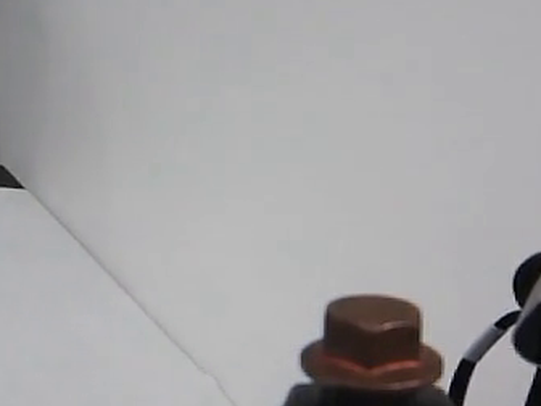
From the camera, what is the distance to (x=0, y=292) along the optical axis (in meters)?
0.685

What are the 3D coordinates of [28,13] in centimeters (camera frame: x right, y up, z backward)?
(-23.9, 18.8, -83.8)

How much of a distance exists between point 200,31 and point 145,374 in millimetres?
319

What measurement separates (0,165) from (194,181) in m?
0.225

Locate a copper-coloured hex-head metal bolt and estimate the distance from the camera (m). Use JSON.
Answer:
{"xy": [374, 345], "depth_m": 0.103}

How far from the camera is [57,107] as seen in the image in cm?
83.4

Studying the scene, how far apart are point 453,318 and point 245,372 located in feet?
0.706

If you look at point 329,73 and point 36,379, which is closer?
point 36,379

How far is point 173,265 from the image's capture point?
0.794 meters

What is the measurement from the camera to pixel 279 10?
721 mm

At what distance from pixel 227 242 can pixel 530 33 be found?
1.099 ft

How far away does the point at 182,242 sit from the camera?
2.583 feet

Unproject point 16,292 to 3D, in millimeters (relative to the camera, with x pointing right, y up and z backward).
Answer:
(-212, -76, -701)

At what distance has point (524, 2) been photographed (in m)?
0.619

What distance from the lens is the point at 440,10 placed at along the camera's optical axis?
652mm

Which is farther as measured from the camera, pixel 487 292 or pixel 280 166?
pixel 280 166

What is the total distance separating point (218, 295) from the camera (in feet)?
2.547

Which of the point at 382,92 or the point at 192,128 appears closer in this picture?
the point at 382,92
